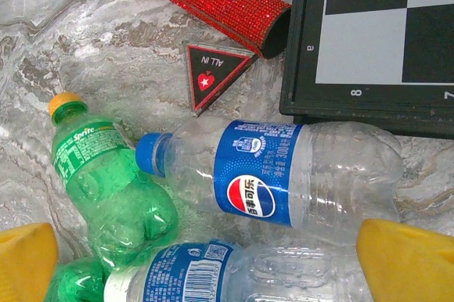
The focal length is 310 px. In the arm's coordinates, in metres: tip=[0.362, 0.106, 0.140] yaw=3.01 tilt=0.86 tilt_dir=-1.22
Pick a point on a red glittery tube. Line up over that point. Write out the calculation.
Red glittery tube: pixel (249, 15)
Spot straight below the gripper: (278, 225)
Offset right in the image ≈ -0.009 m
Offset up in the image ≈ 0.131 m
Image right, in the arm's axes = (cos(yaw), sin(yaw)) = (cos(3.01), sin(3.01)) = (-0.991, 0.131)
Image up, in the arm's axes = (-sin(yaw), cos(yaw)) = (-0.131, -0.991)
Move = offset right × image right + offset up × image up = -0.009 × (-0.991, 0.131) + 0.131 × (-0.131, -0.991) = (-0.008, -0.131) m
New position = tip + move = (0.362, 0.106) + (-0.008, -0.131) = (0.354, -0.025) m
Distance to move = √((-0.008)² + (-0.131)²) = 0.131 m
Lined up already (within 0.02 m)? 0.131 ≥ 0.02, so no
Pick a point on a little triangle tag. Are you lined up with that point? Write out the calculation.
Little triangle tag: pixel (214, 66)
Spot straight below the gripper: (278, 225)
Offset right in the image ≈ -0.050 m
Offset up in the image ≈ 0.117 m
Image right, in the arm's axes = (cos(yaw), sin(yaw)) = (cos(3.01), sin(3.01)) = (-0.991, 0.131)
Image up, in the arm's axes = (-sin(yaw), cos(yaw)) = (-0.131, -0.991)
Move = offset right × image right + offset up × image up = -0.050 × (-0.991, 0.131) + 0.117 × (-0.131, -0.991) = (0.034, -0.122) m
New position = tip + move = (0.362, 0.106) + (0.034, -0.122) = (0.396, -0.016) m
Distance to move = √(0.034² + (-0.122)²) = 0.127 m
Lined up (within 0.02 m)? 0.127 ≥ 0.02, so no
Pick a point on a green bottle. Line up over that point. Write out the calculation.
Green bottle: pixel (129, 213)
Spot straight below the gripper: (278, 225)
Offset right in the image ≈ -0.094 m
Offset up in the image ≈ 0.007 m
Image right, in the arm's axes = (cos(yaw), sin(yaw)) = (cos(3.01), sin(3.01)) = (-0.991, 0.131)
Image up, in the arm's axes = (-sin(yaw), cos(yaw)) = (-0.131, -0.991)
Move = offset right × image right + offset up × image up = -0.094 × (-0.991, 0.131) + 0.007 × (-0.131, -0.991) = (0.092, -0.019) m
New position = tip + move = (0.362, 0.106) + (0.092, -0.019) = (0.454, 0.087) m
Distance to move = √(0.092² + (-0.019)²) = 0.094 m
Lined up already (within 0.02 m)? 0.094 ≥ 0.02, so no
